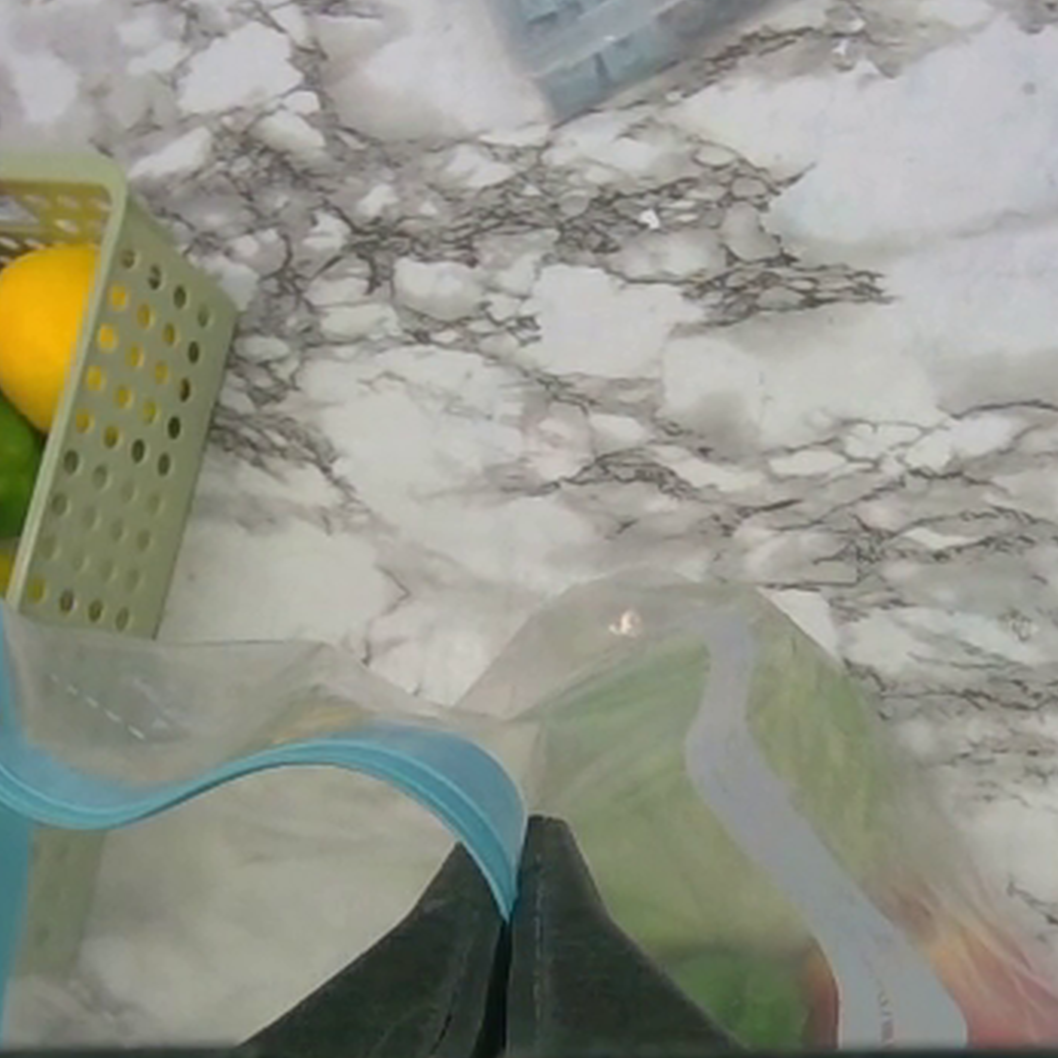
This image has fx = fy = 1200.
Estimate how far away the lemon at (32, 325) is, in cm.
43.7
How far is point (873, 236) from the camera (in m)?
0.40
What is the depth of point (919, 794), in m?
0.36
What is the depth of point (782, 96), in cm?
41.6
